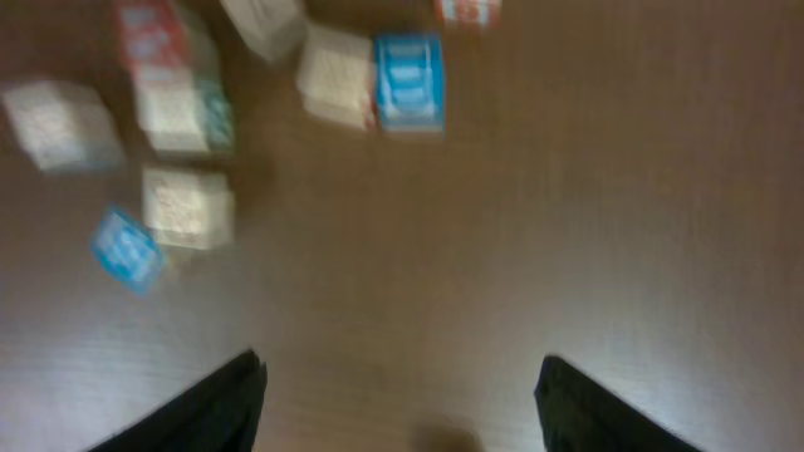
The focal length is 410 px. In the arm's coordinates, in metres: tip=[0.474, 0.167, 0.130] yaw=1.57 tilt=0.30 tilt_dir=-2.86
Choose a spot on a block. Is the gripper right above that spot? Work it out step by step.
Block: pixel (411, 94)
Spot straight below the gripper: (420, 252)
Gap right in the picture ≈ -0.004 m
Gap up in the picture ≈ 0.081 m
Picture right, in the arm's axes = (cos(yaw), sin(yaw)) = (cos(1.57), sin(1.57)) = (0.001, 1.000)
Picture up, in the arm's axes = (-sin(yaw), cos(yaw)) = (-1.000, 0.001)
Move = gap right · picture right + gap up · picture up = -0.004 · (0.001, 1.000) + 0.081 · (-1.000, 0.001) = (-0.081, -0.004) m
Goal = tip + move = (0.474, 0.167) + (-0.081, -0.004) = (0.393, 0.163) m
Length of the move = √((-0.081)² + (-0.004)²) = 0.081 m
Lined up (within 0.02 m)? 0.081 ≥ 0.02, so no
